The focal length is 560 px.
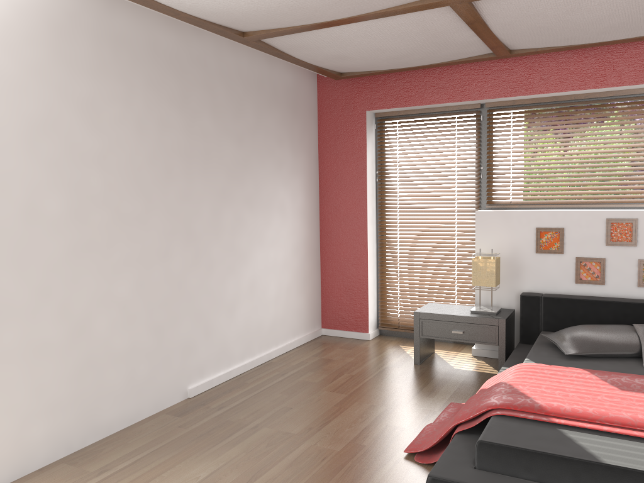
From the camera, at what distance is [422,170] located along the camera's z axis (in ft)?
16.5

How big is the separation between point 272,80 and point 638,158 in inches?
114

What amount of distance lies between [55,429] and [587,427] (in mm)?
2575

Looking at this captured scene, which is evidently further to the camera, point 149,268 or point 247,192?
point 247,192

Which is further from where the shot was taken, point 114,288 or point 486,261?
point 486,261

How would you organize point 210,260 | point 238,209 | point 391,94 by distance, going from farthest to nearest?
point 391,94
point 238,209
point 210,260

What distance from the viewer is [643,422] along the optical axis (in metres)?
2.38

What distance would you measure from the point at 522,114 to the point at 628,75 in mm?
818

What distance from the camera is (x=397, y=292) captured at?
17.2ft

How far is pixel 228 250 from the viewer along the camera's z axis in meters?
4.12

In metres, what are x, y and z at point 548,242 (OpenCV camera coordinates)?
(1.74, 0.01, 4.29)

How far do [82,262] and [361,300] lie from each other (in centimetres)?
279

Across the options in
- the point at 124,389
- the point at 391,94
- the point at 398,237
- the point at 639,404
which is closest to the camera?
the point at 639,404

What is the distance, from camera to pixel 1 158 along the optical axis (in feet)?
8.54

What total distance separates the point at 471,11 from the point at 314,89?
2.26 meters

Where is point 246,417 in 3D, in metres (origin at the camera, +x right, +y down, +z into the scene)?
(-0.46, 1.08, 3.42)

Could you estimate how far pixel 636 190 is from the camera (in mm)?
4244

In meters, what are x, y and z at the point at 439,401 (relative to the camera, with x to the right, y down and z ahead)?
(0.77, 1.04, 3.62)

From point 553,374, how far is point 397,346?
1.97m

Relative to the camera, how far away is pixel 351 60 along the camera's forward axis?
13.3 ft

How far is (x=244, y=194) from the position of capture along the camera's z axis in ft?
14.0

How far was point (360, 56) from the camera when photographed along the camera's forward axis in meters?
3.95

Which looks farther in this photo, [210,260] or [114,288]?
[210,260]
